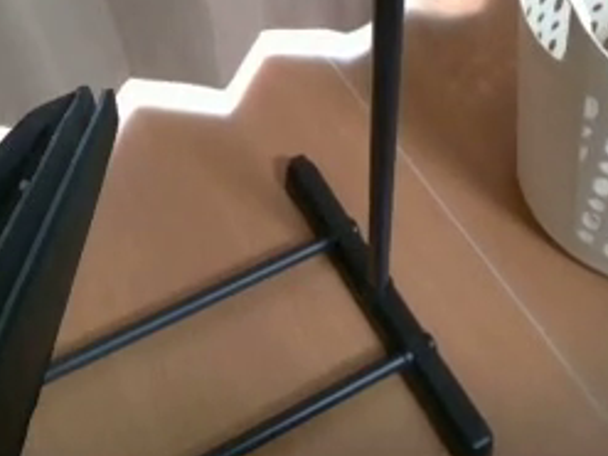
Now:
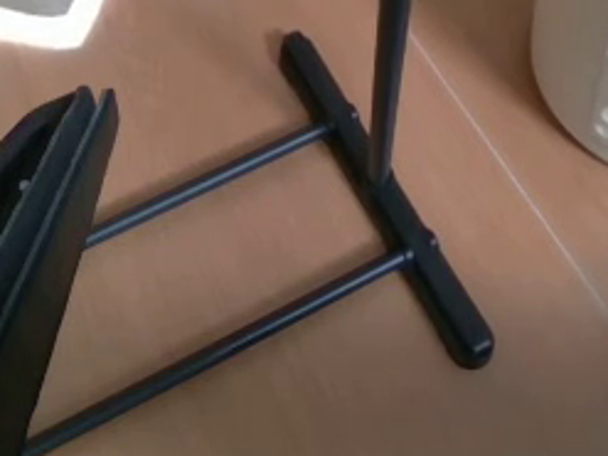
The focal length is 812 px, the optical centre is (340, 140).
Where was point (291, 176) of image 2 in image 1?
[296, 286]
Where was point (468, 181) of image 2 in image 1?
[463, 288]
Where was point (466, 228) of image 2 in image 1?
[462, 332]
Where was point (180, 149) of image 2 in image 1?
[193, 263]
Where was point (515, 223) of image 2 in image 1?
[509, 326]
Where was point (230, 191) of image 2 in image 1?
[239, 301]
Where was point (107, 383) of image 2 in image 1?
out of view
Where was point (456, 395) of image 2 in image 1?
out of view
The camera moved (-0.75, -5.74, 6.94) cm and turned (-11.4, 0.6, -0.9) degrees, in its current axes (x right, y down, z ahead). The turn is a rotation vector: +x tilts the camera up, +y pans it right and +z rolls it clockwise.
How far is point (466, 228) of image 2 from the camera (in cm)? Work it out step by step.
Match in image 1: (462, 332)
Lens distortion: small
Without the rotation = (462, 332) rotated by (11.4, -0.6, 0.9) degrees = (448, 169)
Disparity in y = 169 - 228 = -59 px
Pixels from centre = 169 - 140 = 29 px
Depth = (focal length * move down - pixels from centre * move ahead) / disparity = (812 * (-5.74) - 29 * 6.94) / (-59) = (-4660.88 - 201.26) / (-59) = -4862.14 / (-59) = 82.4 cm
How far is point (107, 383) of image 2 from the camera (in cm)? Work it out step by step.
Match in image 1: out of view, so can't triangulate
Depth: about 76.3 cm
